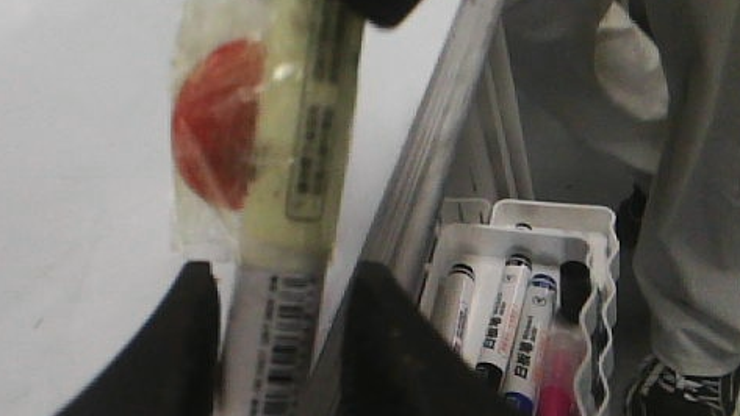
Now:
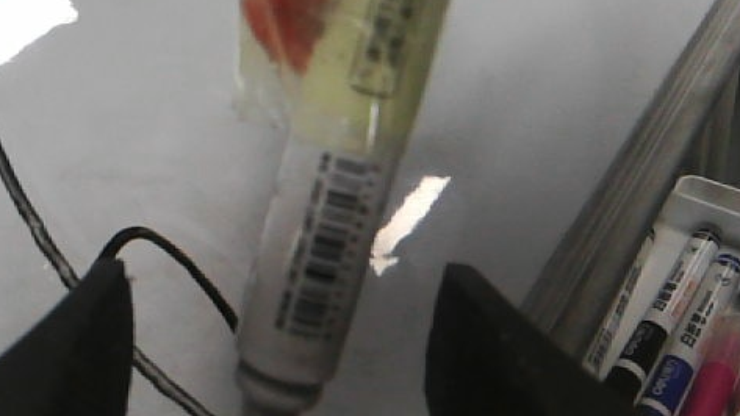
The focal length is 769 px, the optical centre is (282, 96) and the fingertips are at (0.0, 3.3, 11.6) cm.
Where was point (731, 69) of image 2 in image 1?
[469, 106]
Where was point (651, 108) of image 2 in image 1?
[400, 165]
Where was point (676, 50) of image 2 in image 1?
[415, 103]
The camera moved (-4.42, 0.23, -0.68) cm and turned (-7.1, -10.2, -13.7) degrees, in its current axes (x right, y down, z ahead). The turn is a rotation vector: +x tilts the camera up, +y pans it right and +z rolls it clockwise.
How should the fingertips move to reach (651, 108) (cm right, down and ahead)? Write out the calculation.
Same point in image 1: (400, 165)
Lens distortion: small
Without the rotation = (400, 165) rotated by (7.1, 10.2, 13.7) degrees = (534, 115)
Disparity in x = 534 - 651 = -117 px
Pixels from centre = 534 - 282 = 252 px
Depth = (focal length * move right - pixels from centre * move ahead) / disparity = (769 * (-4.42) - 252 * (-0.68)) / (-117) = (-3398.98 - (-171.36)) / (-117) = -3227.62 / (-117) = 27.6 cm
Right of the camera = (x - centre x) * depth / focal length = (651 - 282) * 27.6 / 769 = 13.2 cm
Down from the camera = (y - centre y) * depth / focal length = (108 - 96) * 27.6 / 769 = 0.4 cm
From the fingertips = (right, down, depth) - fingertips = (13.2, 0.4, 27.6) - (0.0, 3.3, 11.6) = (13.2, -2.9, 16.0) cm
Between the fingers? no
